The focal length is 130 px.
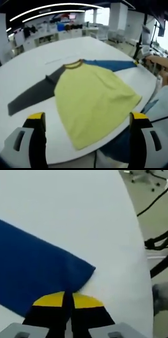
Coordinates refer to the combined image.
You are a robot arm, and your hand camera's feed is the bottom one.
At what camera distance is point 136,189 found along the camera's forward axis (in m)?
1.550

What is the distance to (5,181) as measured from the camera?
0.229 m

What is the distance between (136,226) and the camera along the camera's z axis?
18.0cm

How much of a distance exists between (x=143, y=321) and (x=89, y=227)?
13.7 centimetres

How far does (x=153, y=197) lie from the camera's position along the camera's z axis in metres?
1.503

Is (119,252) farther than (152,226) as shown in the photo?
No

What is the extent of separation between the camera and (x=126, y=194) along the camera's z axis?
0.721 feet

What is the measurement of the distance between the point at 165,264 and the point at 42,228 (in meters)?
0.407

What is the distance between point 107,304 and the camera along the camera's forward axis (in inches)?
4.93

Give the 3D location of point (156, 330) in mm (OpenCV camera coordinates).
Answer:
(616, 662, 828)

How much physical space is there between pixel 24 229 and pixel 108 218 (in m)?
0.123

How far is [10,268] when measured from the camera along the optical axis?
0.131 m

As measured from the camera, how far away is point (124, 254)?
156 mm

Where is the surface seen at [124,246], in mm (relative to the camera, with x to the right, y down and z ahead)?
(52, -9, 162)

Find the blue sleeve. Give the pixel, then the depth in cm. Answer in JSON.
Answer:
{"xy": [4, 257], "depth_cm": 13.7}

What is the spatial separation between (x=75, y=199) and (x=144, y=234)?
119.2 centimetres

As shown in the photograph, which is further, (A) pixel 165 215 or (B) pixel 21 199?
(A) pixel 165 215
